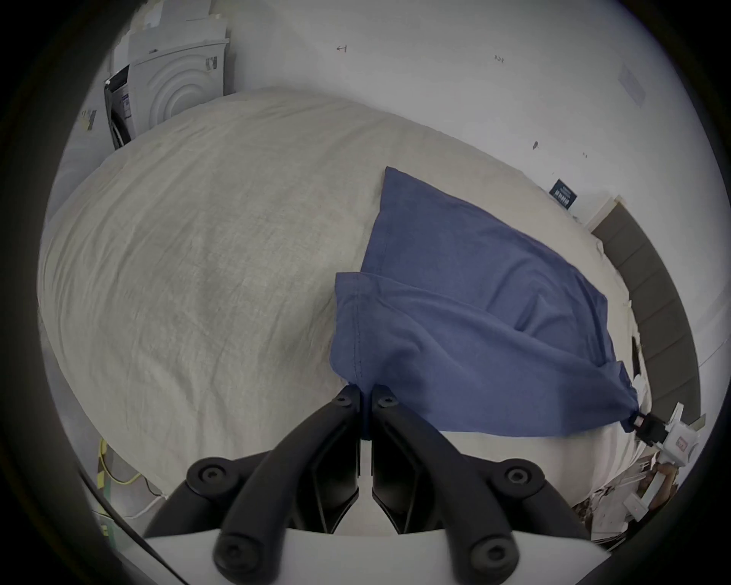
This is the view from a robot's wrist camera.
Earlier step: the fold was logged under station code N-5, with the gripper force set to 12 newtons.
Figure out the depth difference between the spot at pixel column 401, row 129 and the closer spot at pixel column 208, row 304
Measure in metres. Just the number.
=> 0.378
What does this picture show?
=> It shows two robot grippers handling a blue cloth on a surface covered with a pale sheet, seen through a wide-angle camera.
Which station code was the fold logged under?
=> Station code N-5.
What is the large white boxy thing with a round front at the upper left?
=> It looks like a front-loading washing machine.
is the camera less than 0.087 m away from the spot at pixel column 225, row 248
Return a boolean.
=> false
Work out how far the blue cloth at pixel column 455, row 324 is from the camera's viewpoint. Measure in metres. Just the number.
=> 0.198
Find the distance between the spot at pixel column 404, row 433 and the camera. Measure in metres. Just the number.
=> 0.066
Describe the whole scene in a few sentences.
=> A black gripper reaches over a bed-like surface covered in a pale, wrinkled sheet, holding one part of a partly folded blue cloth. At the right, another gripper is at the far end of the cloth, near a grey padded panel that looks like a headboard. A plain pale wall runs behind, with a white appliance at the upper left.
